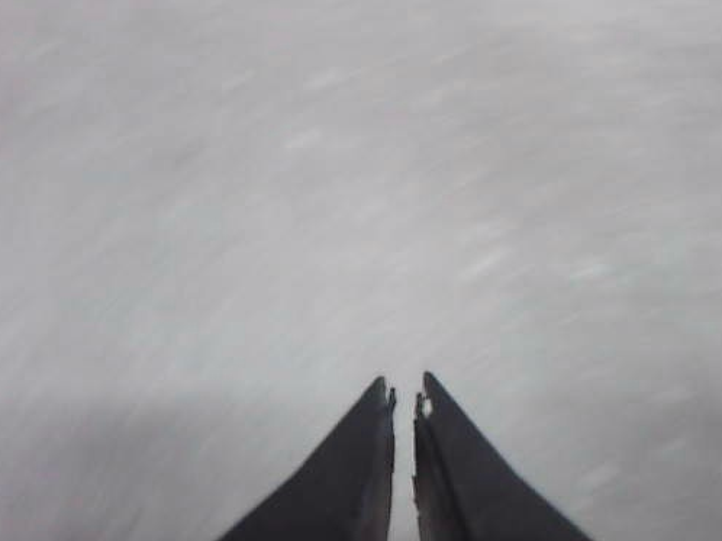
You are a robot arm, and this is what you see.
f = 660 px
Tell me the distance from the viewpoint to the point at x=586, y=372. 37.0 centimeters.
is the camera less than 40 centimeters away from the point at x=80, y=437 Yes.
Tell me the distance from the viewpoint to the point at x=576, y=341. 38.2 centimeters.
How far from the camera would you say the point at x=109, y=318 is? 37.5 centimeters.
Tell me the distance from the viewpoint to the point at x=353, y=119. 49.5 centimeters.
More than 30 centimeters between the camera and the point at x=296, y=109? Yes.
